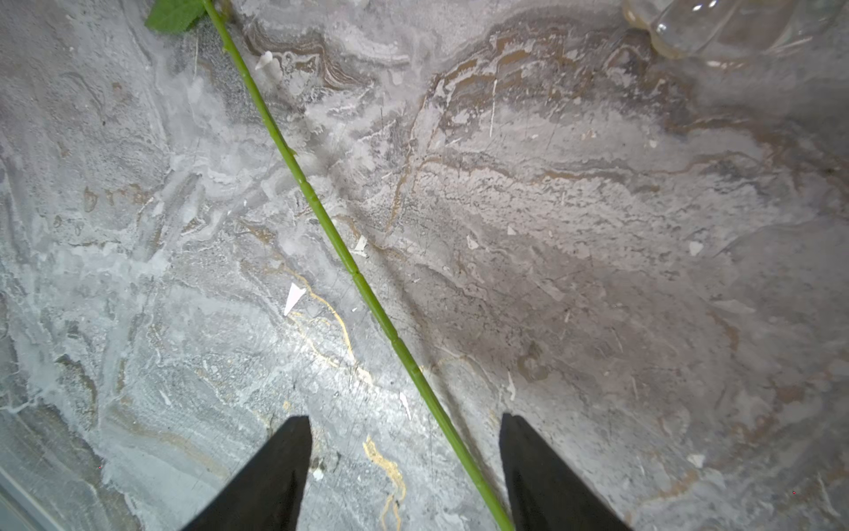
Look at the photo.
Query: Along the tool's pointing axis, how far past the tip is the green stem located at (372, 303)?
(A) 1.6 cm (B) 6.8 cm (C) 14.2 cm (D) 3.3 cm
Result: (B)
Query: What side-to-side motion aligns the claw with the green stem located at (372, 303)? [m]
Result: 0.020 m left
